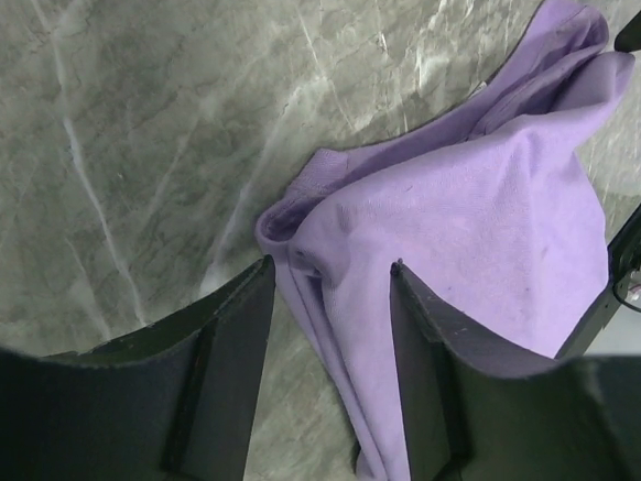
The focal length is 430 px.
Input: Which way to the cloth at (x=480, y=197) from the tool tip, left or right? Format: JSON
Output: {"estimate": "right"}
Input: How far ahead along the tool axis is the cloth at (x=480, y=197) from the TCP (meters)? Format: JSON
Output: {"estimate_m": 0.050}
